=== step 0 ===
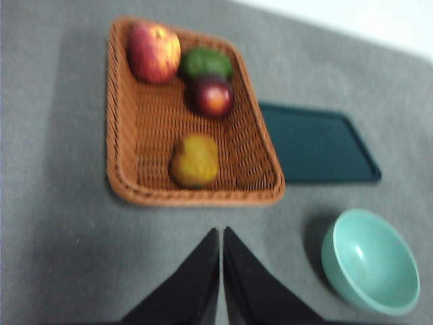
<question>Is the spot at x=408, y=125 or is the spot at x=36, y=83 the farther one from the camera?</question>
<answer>The spot at x=408, y=125.</answer>
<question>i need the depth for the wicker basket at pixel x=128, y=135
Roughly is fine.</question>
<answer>14 inches.</answer>
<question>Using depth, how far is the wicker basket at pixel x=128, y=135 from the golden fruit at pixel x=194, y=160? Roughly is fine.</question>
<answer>3 inches.</answer>
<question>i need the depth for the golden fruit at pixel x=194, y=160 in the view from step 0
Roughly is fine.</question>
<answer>13 inches.</answer>
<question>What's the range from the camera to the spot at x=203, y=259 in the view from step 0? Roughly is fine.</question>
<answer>4 inches.</answer>
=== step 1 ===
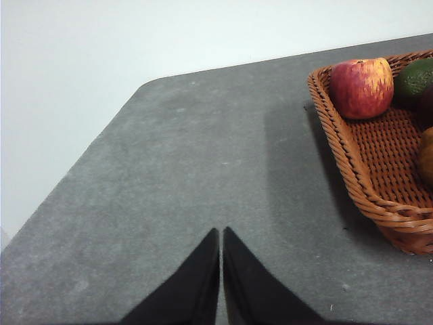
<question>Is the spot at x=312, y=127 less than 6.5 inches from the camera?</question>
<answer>No.</answer>
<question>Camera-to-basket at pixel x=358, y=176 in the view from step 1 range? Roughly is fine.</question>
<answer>9 inches.</answer>
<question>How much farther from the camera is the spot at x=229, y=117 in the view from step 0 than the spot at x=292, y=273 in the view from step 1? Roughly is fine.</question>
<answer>8 inches.</answer>
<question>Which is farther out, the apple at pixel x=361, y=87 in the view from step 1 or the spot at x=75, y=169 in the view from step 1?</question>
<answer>The spot at x=75, y=169 in the view from step 1.</answer>
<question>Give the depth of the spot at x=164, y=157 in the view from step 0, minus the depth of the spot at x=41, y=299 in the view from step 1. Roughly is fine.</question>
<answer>5 inches.</answer>
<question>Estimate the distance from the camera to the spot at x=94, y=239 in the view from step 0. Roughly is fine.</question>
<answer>12 inches.</answer>
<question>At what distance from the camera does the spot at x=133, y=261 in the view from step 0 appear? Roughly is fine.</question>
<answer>12 inches.</answer>
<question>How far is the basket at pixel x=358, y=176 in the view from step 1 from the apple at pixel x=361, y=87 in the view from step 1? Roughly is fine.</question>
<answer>6 inches.</answer>
